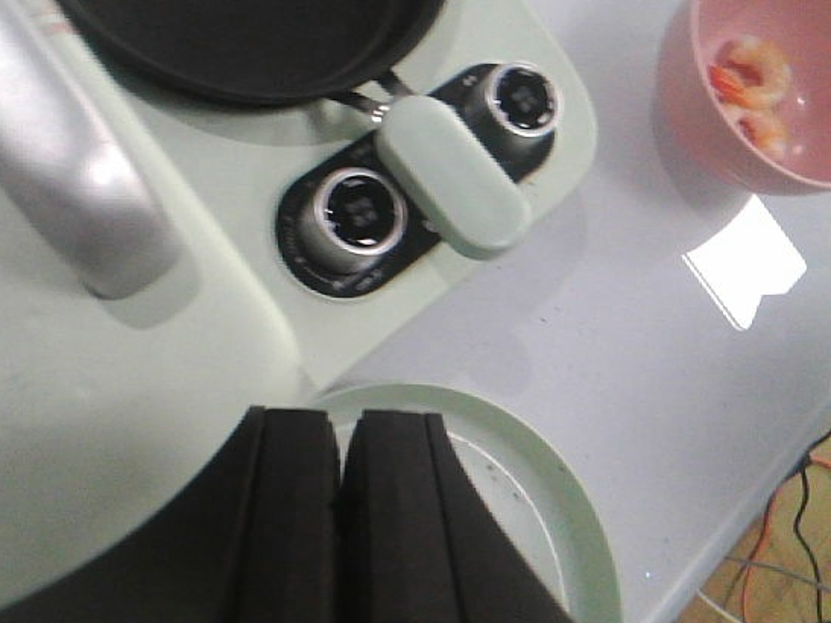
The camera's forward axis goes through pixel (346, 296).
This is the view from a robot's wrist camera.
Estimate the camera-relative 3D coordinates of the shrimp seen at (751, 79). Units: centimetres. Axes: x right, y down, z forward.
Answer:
(22.6, -12.1, 41.9)
